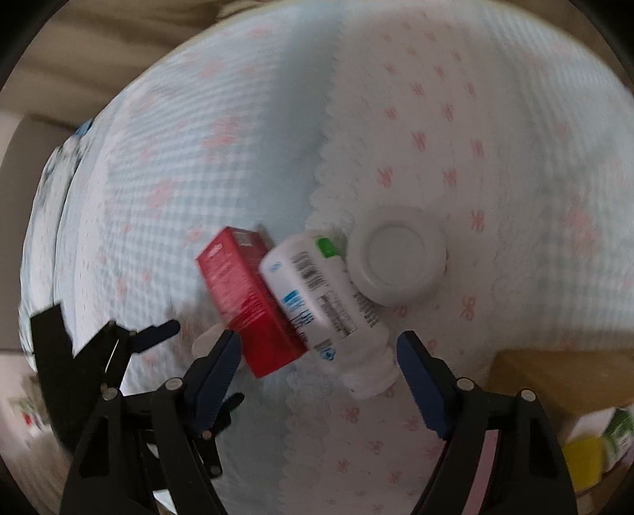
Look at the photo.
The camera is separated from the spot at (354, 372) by 5 inches.
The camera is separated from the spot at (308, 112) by 7 inches.
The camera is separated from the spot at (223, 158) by 8 inches.
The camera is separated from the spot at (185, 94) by 9 inches.
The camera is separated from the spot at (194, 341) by 7 inches.
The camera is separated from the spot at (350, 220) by 6 inches.
